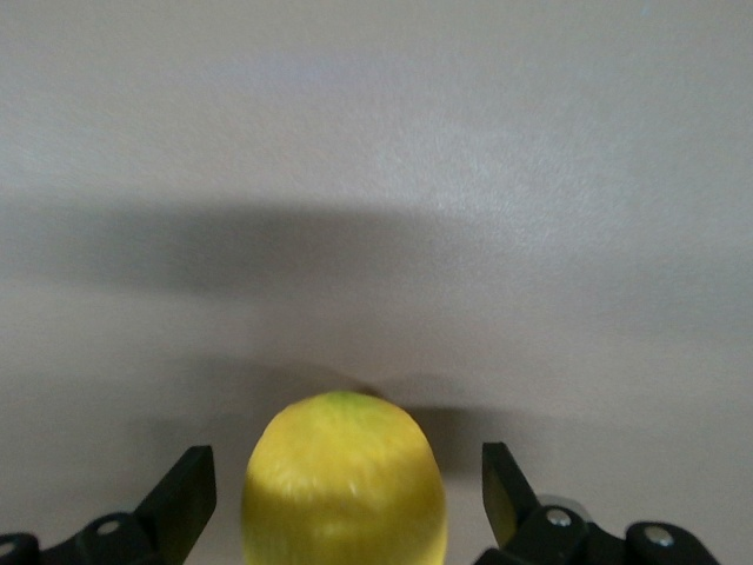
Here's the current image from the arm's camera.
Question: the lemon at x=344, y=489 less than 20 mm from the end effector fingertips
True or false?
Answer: false

